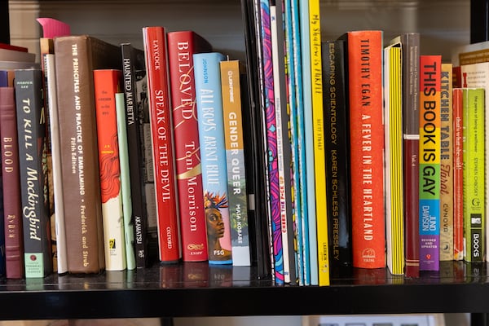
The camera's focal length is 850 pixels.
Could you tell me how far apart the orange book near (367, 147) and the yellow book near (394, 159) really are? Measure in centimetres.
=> 3.0 cm
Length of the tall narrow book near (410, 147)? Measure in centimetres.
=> 24.3 cm
